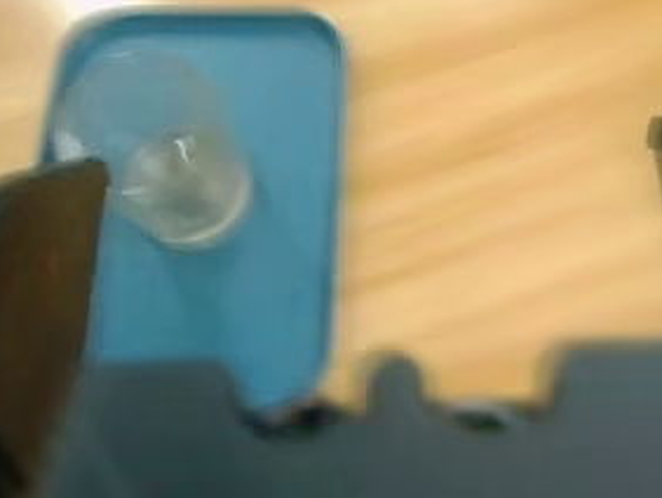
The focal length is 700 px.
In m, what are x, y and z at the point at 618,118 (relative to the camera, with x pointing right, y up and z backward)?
(0.161, 0.073, -0.377)

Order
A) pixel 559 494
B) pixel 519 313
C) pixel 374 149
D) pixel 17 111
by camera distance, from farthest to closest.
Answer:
pixel 17 111 → pixel 374 149 → pixel 519 313 → pixel 559 494

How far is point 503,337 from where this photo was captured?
35.4 centimetres

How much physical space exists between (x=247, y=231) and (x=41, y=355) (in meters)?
0.288

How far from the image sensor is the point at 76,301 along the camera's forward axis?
0.354ft

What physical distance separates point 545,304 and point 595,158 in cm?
8.7

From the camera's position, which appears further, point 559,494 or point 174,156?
point 174,156

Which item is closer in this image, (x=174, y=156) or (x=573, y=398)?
(x=573, y=398)

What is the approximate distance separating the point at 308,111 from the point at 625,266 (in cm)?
19.3

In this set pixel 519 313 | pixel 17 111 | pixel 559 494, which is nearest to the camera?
pixel 559 494

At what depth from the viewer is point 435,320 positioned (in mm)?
361

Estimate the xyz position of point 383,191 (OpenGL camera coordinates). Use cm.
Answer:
(2.9, 3.2, -38.2)

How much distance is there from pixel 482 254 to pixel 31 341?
0.297 m

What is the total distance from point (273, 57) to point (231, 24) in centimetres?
3.5

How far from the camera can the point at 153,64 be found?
418 millimetres

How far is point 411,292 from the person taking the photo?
366 millimetres

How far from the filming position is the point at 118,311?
381mm

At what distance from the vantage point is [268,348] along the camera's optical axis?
0.364 meters

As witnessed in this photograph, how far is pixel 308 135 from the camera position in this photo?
0.394m

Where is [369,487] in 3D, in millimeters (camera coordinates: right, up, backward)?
(3, -17, -50)

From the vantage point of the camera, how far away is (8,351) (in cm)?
9.0

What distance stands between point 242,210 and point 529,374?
6.88 inches

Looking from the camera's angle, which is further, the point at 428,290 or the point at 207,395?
the point at 428,290
